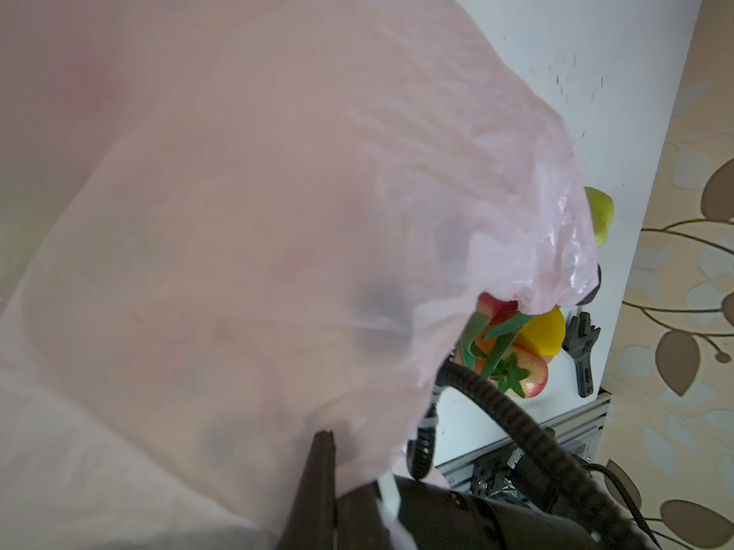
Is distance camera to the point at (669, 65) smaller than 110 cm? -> Yes
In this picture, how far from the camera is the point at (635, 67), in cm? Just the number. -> 49.3
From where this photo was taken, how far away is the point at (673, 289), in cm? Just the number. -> 63.5
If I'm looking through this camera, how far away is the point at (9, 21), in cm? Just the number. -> 15.1
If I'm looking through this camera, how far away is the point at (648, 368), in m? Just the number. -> 0.674
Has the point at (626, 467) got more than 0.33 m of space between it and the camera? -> Yes
